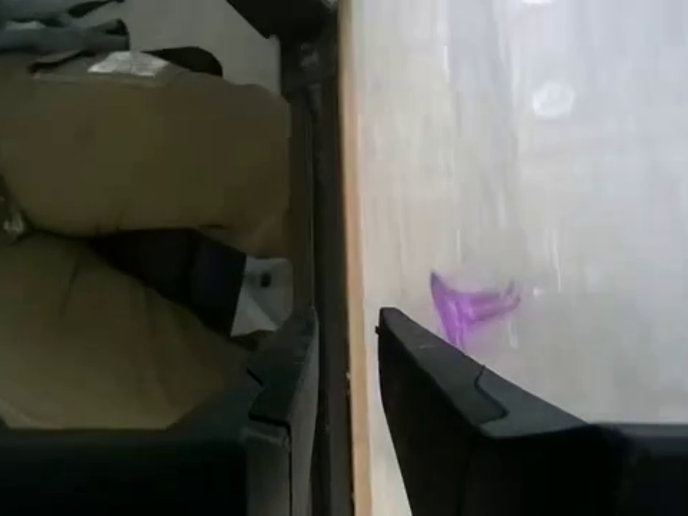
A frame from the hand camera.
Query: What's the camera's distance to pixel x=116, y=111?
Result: 0.486 m or so.
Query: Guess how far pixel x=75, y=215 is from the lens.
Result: Pixel x=75, y=215 sits about 0.509 m away.
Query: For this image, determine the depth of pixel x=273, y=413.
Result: Maybe 0.061 m.
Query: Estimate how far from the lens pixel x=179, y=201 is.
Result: Close to 0.507 m.
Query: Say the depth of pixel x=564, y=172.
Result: About 0.135 m.
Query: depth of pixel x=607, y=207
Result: Roughly 0.130 m from the viewpoint.
